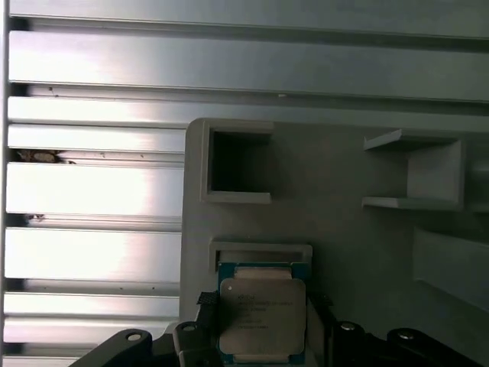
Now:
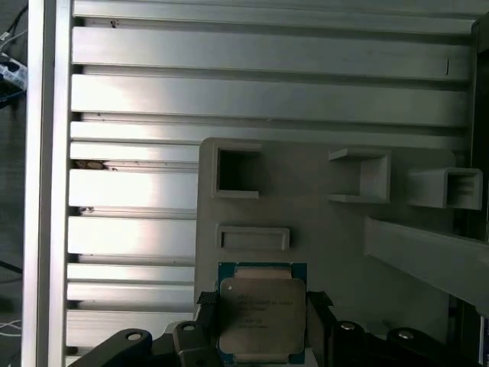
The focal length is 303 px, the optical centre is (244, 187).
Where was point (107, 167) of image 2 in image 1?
[62, 160]
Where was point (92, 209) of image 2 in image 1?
[41, 217]
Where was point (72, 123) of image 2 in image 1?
[10, 99]
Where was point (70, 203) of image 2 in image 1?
[8, 209]
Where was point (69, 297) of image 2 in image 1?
[6, 339]
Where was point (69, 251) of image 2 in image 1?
[6, 275]
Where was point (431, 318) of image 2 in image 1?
out of view
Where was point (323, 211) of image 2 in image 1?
[357, 220]
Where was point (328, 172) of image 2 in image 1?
[363, 166]
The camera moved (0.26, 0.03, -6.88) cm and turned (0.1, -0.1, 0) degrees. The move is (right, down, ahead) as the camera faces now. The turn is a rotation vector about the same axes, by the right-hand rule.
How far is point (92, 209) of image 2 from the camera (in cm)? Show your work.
In image 1: (41, 217)
Lens distortion: small
Corrected for the turn = (41, 217) rotated by (-0.1, 0.1, 0) degrees = (42, 217)
Shift in x = 42 − 92 = -50 px
Pixels from centre = 42 − 244 = -202 px
Depth = (focal length × move right − pixels from centre × move ahead) ÷ shift = (303 × 0.26 − (-202) × (-6.88)) ÷ (-50) = (78.78 − 1389.76) ÷ (-50) = -1310.98 ÷ (-50) = 26.2 cm
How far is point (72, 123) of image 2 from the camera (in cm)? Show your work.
In image 1: (10, 99)
Lens distortion: small
Corrected for the turn = (10, 99) rotated by (-0.1, 0.1, 0) degrees = (11, 100)
Shift in x = 11 − 72 = -61 px
Pixels from centre = 11 − 244 = -233 px
Depth = (focal length × move right − pixels from centre × move ahead) ÷ shift = (303 × 0.26 − (-233) × (-6.88)) ÷ (-61) = (78.78 − 1603.04) ÷ (-61) = -1524.26 ÷ (-61) = 25.0 cm
